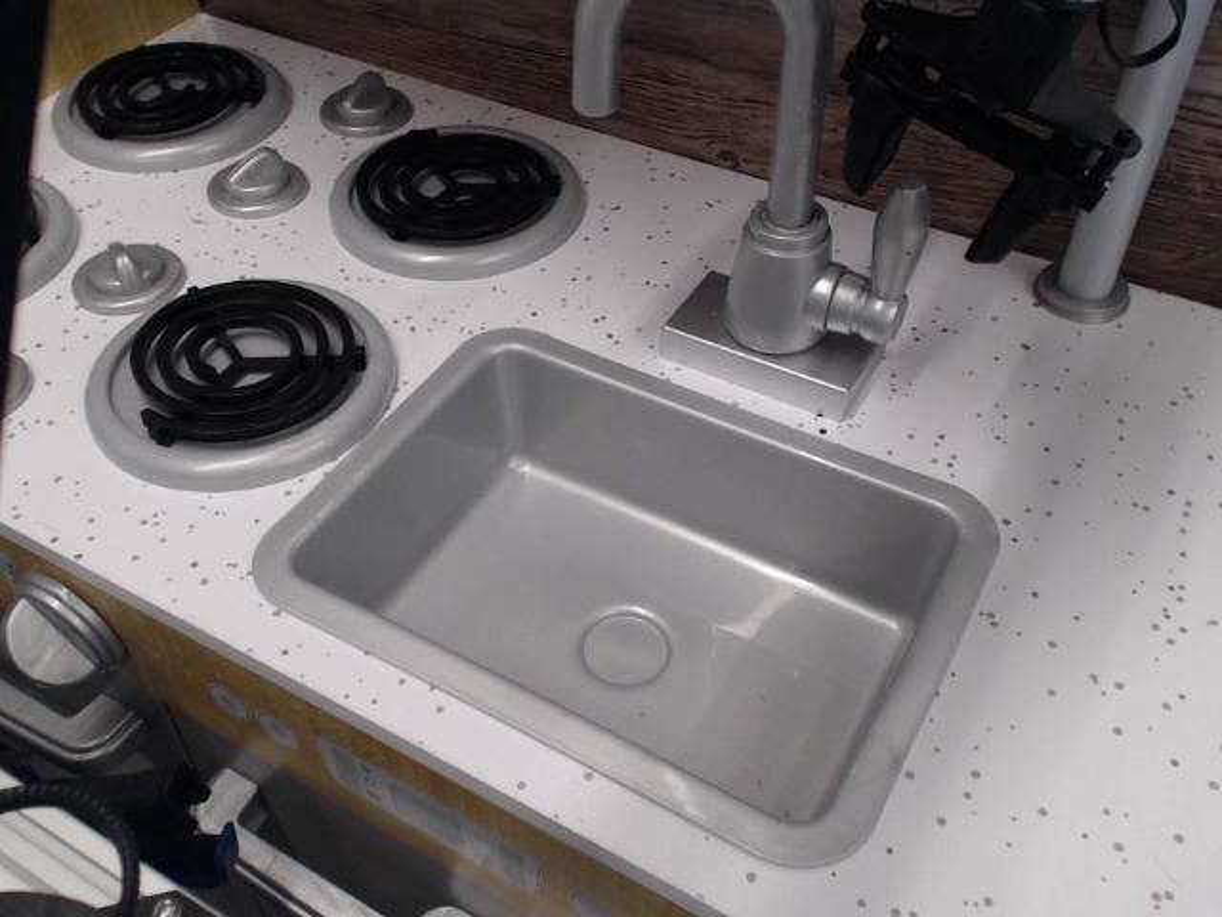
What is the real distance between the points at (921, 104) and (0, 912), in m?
0.367
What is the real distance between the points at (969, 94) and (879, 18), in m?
0.042
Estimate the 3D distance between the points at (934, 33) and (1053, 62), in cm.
4.5
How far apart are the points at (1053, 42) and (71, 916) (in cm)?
36.1
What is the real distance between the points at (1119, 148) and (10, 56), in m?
0.350
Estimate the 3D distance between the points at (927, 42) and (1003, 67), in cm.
3.1
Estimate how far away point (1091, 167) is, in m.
0.395
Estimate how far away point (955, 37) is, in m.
0.398
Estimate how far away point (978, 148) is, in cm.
41.0
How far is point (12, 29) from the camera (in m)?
0.121
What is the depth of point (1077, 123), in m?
0.384
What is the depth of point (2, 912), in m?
0.257
